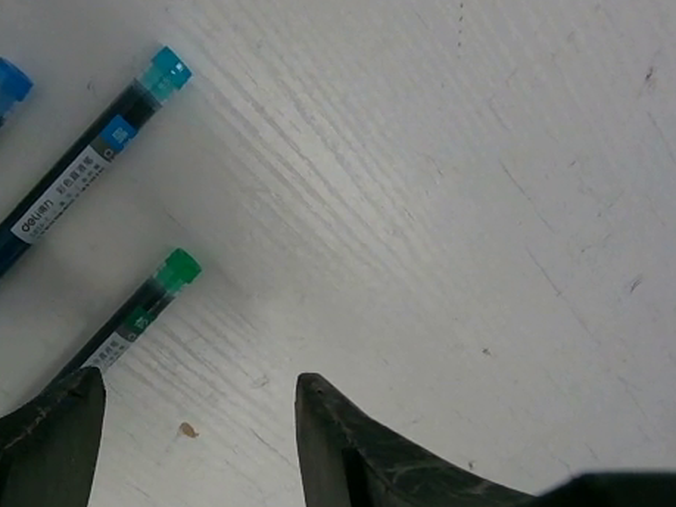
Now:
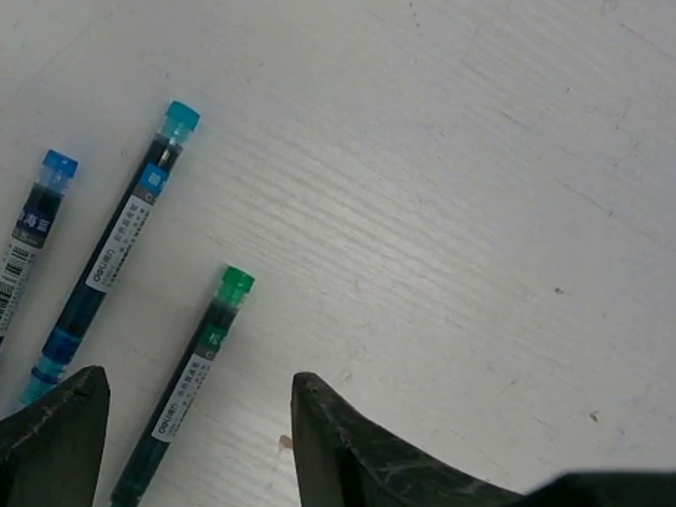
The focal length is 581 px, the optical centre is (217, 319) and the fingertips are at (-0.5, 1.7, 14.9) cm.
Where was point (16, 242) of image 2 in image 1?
out of view
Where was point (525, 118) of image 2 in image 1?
[522, 179]
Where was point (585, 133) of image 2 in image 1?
[570, 211]
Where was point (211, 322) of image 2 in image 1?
[141, 303]
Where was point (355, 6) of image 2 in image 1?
out of view
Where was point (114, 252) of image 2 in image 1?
[52, 204]
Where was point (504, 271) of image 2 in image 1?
[445, 321]
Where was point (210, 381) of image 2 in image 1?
[123, 359]
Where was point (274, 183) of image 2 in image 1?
[251, 171]
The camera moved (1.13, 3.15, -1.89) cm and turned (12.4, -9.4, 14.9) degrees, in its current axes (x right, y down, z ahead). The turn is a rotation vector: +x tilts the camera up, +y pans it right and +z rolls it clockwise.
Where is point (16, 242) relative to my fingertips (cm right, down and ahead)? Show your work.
In image 1: out of view, so can't triangulate
Depth by eye ≈ 17.0 cm
Right of the camera = (x − centre x) × depth ÷ focal length = (16 − 217) × 17.0 ÷ 581 = -5.9 cm
Down from the camera = (y − centre y) × depth ÷ focal length = (242 − 319) × 17.0 ÷ 581 = -2.3 cm
Offset = (right, down, depth) − fingertips = (-5.9, -2.3, 17.0) − (-0.5, 1.7, 14.9) = (-5.4, -4.0, 2.1) cm
Between the fingers? no
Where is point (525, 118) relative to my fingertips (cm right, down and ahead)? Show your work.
In image 1: (522, 179)
Lens distortion: small
Without the rotation = (522, 179) rotated by (-12.4, 9.4, -14.9) degrees = (603, 209)
Shift in y = 209 − 118 = 91 px
Pixels from centre = 209 − 319 = -110 px
Depth = (focal length × move down − pixels from centre × move ahead) ÷ shift = (581 × 3.15 − (-110) × (-1.89)) ÷ 91 = (1830.15 − 207.9) ÷ 91 = 1622.25 ÷ 91 = 17.8 cm
Right of the camera ≈ 9.6 cm
Down from the camera ≈ -6.2 cm
Offset = (right, down, depth) − fingertips = (9.6, -6.2, 17.8) − (-0.5, 1.7, 14.9) = (10.1, -7.9, 2.9) cm
Between the fingers? no
